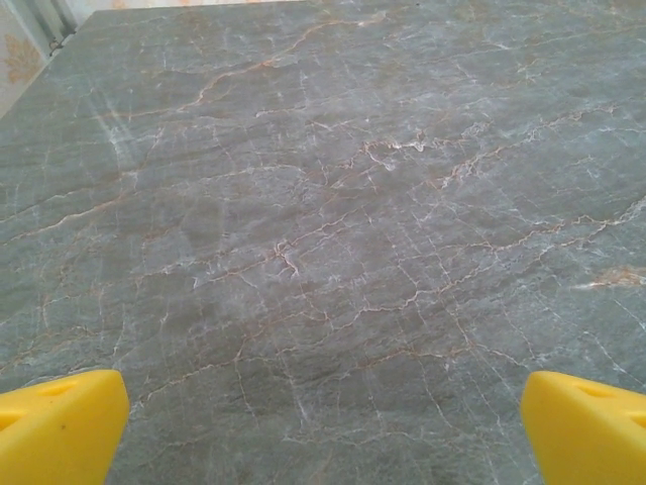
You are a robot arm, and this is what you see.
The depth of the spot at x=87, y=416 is 81mm.
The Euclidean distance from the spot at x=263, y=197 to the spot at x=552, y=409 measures 174mm.
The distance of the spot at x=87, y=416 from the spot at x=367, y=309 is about 119mm.
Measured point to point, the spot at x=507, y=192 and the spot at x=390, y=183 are 63mm apart.
